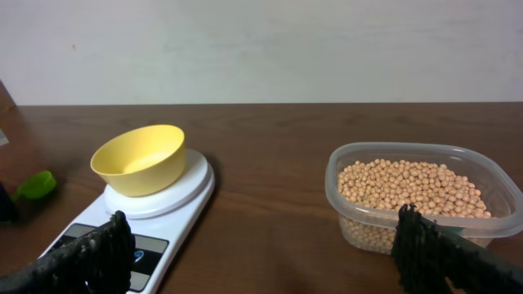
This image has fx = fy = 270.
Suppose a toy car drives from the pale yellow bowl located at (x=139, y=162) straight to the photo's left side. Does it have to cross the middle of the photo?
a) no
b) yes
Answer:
a)
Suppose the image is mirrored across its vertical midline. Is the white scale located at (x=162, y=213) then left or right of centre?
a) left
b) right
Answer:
b)
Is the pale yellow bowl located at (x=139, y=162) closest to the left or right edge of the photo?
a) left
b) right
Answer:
a)
